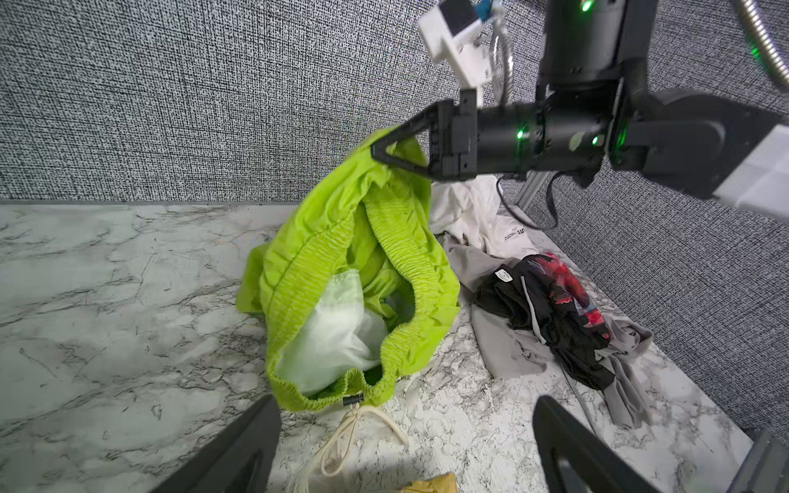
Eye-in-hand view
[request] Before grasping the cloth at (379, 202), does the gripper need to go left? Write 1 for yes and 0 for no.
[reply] 1
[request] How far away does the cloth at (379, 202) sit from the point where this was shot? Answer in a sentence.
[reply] The depth is 31 cm.
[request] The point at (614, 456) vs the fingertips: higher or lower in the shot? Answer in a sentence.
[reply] In the shot, the point at (614, 456) appears lower than the fingertips.
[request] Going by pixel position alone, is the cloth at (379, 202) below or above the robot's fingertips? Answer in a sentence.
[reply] In the photo, the cloth at (379, 202) is above the robot's fingertips.
